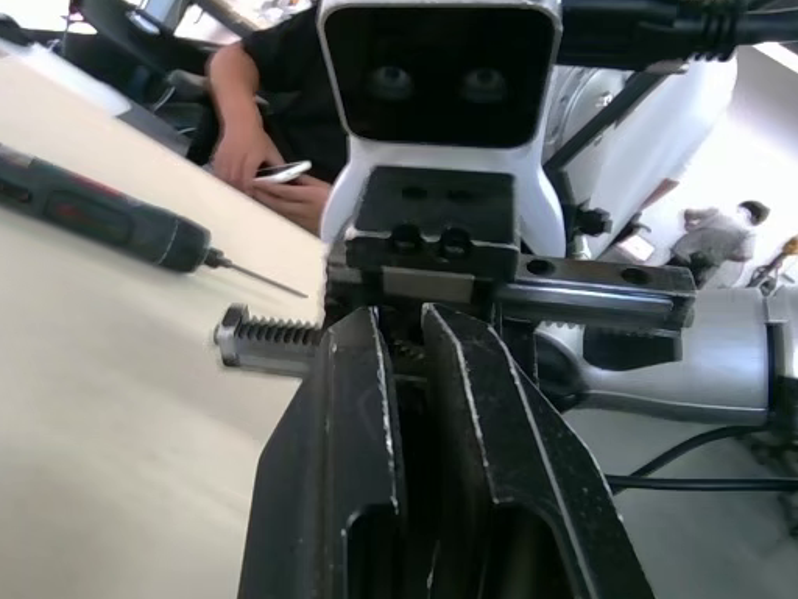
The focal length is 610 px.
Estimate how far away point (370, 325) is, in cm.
8.3
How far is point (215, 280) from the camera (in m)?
0.474
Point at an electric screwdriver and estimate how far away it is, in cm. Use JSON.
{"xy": [72, 209], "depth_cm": 40.1}
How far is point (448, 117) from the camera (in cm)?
12.6
